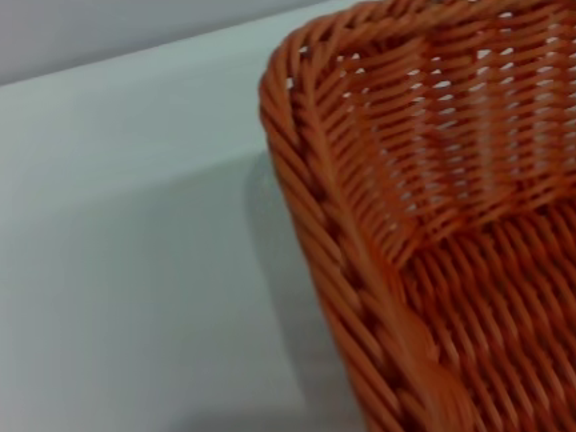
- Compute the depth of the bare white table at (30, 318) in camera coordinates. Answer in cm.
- About 29.2 cm.
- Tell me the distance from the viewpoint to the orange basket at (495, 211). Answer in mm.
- Around 302 mm.
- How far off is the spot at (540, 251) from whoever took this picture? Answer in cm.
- The camera is 29.4 cm from the spot at (540, 251).
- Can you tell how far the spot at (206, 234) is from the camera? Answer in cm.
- Depth: 31.1 cm.
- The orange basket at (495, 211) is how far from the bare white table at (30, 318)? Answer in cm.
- Best guess: 17.4 cm.
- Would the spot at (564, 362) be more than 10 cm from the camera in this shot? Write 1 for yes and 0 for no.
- 1
